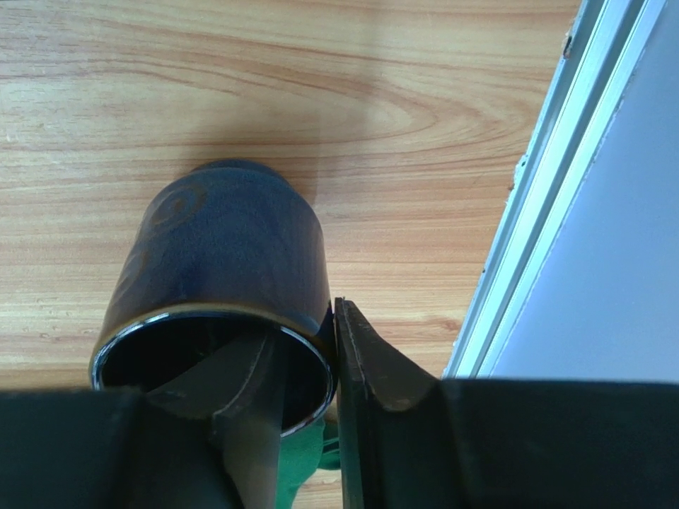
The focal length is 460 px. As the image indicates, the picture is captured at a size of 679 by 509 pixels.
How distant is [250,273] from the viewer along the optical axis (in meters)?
0.110

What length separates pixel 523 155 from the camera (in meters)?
0.183

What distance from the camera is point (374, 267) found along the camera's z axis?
0.208m

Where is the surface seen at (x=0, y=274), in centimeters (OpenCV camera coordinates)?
(-14.3, 0.9, 18.1)

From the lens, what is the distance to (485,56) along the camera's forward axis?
0.511ft

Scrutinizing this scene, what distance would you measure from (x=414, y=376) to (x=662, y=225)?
0.627 feet

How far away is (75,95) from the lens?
0.142 m

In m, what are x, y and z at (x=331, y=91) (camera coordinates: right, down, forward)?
(-0.003, -0.055, 0.155)

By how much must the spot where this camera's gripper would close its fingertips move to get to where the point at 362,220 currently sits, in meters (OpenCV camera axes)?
(0.020, -0.031, 0.042)

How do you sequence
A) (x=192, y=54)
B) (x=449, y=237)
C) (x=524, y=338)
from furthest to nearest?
(x=524, y=338) → (x=449, y=237) → (x=192, y=54)

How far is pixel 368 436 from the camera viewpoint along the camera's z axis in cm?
6.3

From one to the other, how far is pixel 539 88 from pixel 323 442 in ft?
0.677

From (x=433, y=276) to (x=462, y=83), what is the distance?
9.0cm

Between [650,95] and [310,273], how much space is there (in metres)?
0.185

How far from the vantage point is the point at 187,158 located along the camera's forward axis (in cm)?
16.2

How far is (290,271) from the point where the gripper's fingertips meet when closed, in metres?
0.033

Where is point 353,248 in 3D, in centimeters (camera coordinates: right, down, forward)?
(0.6, -0.3, 20.0)

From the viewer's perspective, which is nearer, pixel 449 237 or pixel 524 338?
pixel 449 237

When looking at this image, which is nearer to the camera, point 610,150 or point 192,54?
point 192,54

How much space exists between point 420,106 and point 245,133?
0.063m

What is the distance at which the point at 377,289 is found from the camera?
0.218m

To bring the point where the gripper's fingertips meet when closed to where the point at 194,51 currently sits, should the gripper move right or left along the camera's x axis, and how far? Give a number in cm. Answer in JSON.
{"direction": "left", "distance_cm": 3.5}

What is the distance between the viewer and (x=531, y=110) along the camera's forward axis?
0.171 m

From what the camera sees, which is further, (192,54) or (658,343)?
(658,343)

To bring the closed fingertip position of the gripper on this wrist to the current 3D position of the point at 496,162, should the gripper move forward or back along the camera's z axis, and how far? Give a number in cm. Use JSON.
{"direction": "forward", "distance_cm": 3.3}

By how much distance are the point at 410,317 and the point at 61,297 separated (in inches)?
6.48

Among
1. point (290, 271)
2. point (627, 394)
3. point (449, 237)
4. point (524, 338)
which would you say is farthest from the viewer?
point (524, 338)
